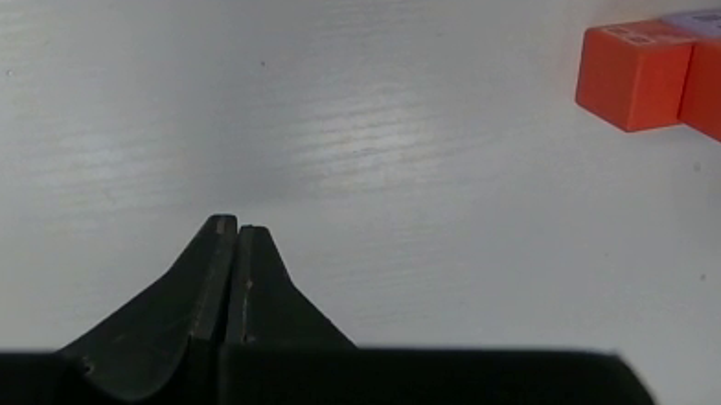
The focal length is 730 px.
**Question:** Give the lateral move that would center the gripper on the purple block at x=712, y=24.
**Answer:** 16.4 cm to the right

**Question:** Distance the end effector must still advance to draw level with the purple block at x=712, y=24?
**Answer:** approx. 11.7 cm

